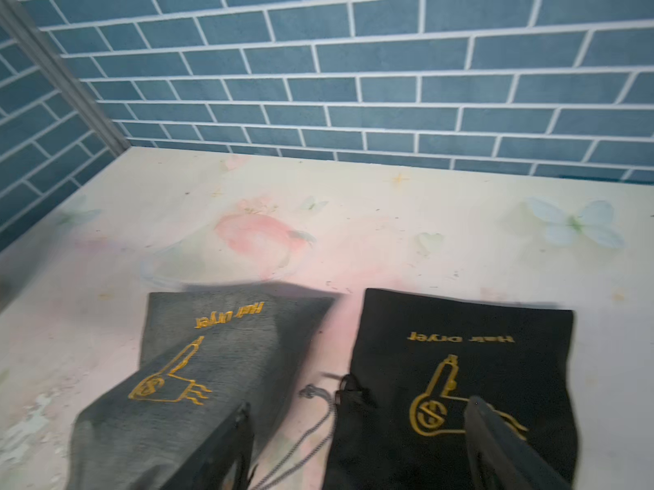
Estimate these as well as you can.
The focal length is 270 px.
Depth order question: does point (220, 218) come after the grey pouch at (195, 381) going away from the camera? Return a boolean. true
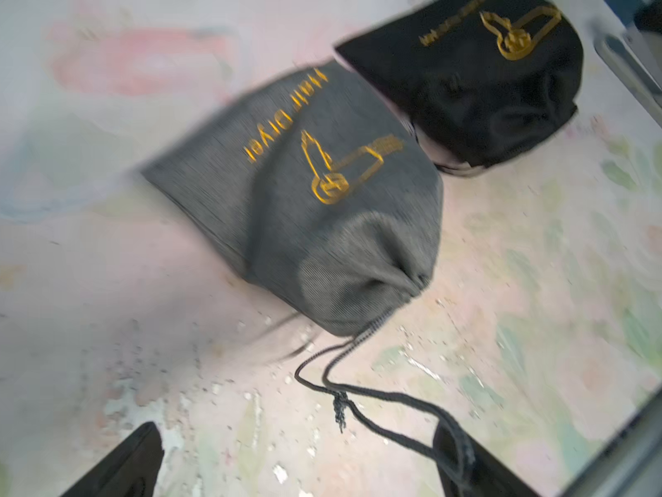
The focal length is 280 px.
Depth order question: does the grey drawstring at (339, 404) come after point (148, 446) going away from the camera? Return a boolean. true
